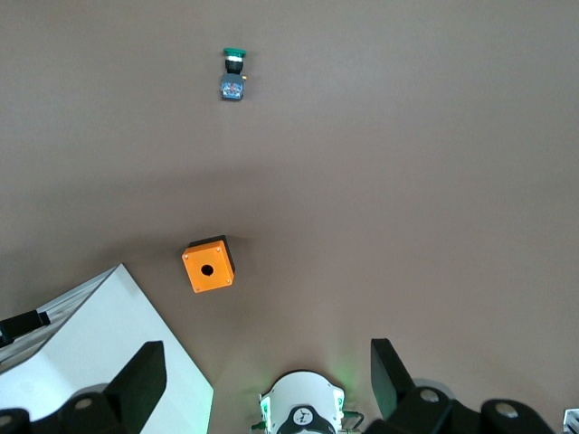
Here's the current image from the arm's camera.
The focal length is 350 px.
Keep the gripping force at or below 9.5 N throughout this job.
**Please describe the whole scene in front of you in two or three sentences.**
A plain grey-brown surface fills most of the view, with a small green-topped part near the top and an orange box with a dark round hole below it. Black gripper parts reach in from the lower left and lower right, with a rounded white device between them at the bottom edge. A large white panel with a slanted edge fills the lower left corner.

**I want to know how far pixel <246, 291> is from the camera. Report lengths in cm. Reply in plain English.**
Looks like 71.3 centimeters.

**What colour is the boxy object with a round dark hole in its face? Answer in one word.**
Orange

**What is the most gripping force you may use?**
9.5 N

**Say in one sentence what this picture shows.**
It shows a small green-topped part and an orange box on a plain grey-brown surface, with black gripper parts, a white device and a white panel along the lower edge.

